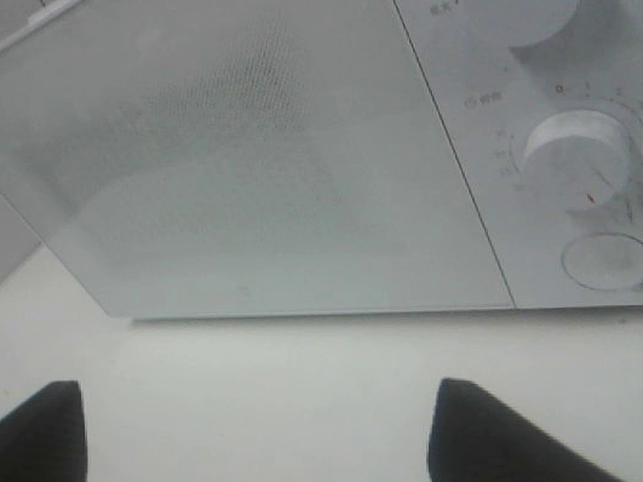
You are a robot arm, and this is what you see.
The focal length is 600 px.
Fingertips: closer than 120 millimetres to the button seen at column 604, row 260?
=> No
